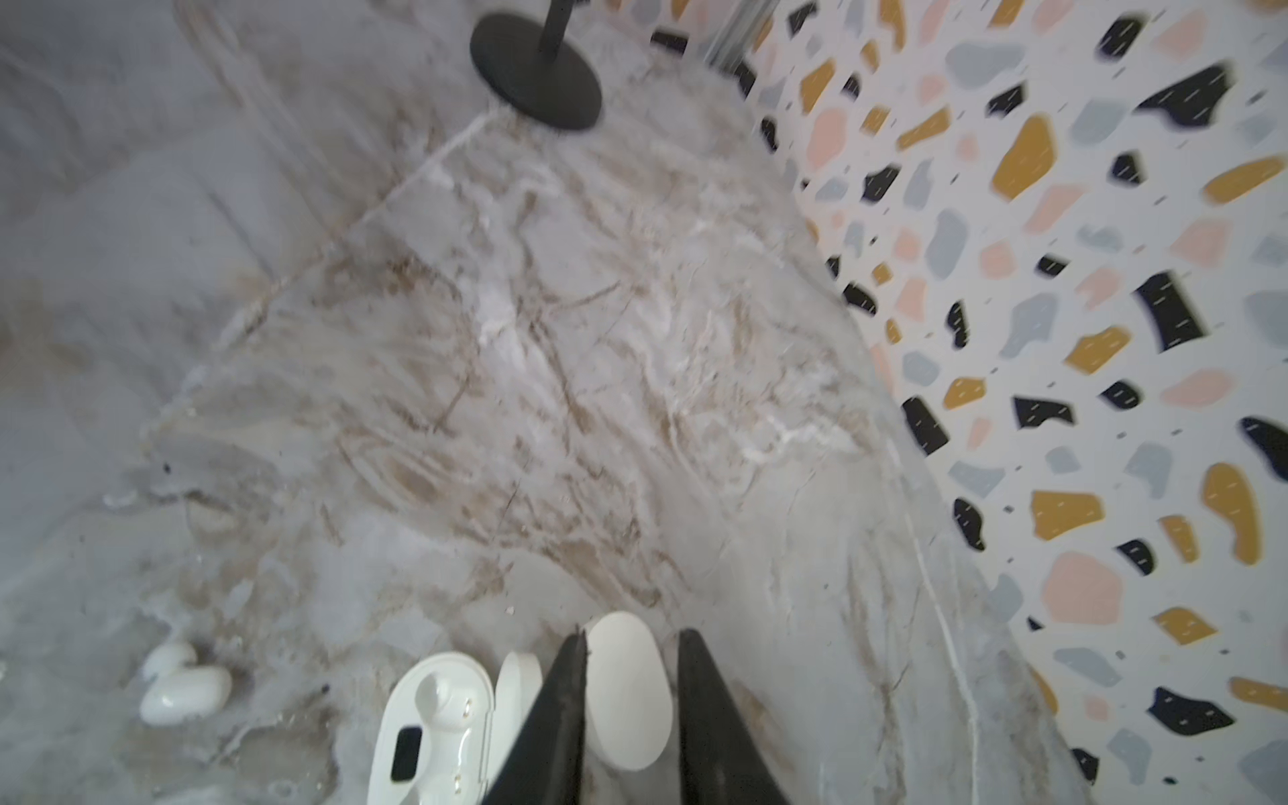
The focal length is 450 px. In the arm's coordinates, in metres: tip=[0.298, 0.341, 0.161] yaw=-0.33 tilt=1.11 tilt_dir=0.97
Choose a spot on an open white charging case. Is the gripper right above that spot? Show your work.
Open white charging case: at (432, 725)
Spot straight below the gripper: (484, 681)
Error right in the image ≈ -0.018 m
Error up in the image ≈ -0.013 m
Image right, in the arm's axes = (cos(yaw), sin(yaw)) = (cos(-0.33), sin(-0.33)) = (0.946, -0.324)
Image up, in the arm's axes = (-sin(yaw), cos(yaw)) = (0.324, 0.946)
Move = error right * image right + error up * image up = -0.018 * (0.946, -0.324) + (-0.013) * (0.324, 0.946) = (-0.021, -0.006) m
Goal = tip + move = (0.298, 0.341) + (-0.021, -0.006) = (0.277, 0.335) m
Length of the move = sqrt((-0.021)^2 + (-0.006)^2) = 0.022 m
Lined up (within 0.02 m)? 0.022 >= 0.02, so no
